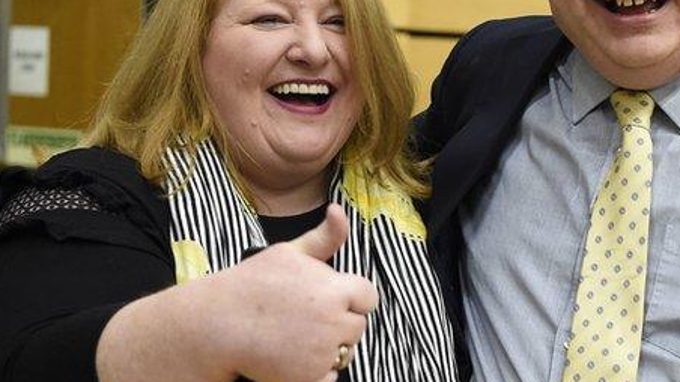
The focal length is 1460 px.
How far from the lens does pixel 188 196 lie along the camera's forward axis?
5.16 ft

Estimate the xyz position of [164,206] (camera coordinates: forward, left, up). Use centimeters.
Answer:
(156, 18, -2)

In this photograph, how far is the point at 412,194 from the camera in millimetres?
1862

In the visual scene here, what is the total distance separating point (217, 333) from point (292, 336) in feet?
0.18

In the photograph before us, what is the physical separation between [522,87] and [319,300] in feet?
3.15

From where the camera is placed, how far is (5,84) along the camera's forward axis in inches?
178

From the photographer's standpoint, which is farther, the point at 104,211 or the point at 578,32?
the point at 578,32

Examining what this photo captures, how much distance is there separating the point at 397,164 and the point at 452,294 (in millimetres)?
179

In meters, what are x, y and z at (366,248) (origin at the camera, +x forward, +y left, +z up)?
(1.72, -0.03, -0.07)

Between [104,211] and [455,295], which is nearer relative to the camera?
[104,211]

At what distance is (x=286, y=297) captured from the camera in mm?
1026

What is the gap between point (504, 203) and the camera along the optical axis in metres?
1.86

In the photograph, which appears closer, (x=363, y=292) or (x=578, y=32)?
(x=363, y=292)

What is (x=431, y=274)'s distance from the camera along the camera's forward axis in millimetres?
1751

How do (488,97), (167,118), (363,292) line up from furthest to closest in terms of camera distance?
(488,97), (167,118), (363,292)

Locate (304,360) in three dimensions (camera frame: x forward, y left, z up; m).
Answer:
(1.02, 0.02, -0.12)

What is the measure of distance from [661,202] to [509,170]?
9.4 inches

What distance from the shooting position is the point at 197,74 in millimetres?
1720

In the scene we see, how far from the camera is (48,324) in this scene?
1.23 metres

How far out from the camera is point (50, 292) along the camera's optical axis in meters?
1.29

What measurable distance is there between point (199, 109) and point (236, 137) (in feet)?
0.18

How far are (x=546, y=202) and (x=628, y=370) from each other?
271 mm

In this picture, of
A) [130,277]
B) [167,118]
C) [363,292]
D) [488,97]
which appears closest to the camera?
[363,292]
